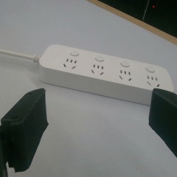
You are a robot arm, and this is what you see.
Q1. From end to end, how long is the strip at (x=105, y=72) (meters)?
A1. Approximately 0.194 m.

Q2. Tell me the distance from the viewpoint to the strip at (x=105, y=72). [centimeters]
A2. Roughly 23.1 cm from the viewpoint.

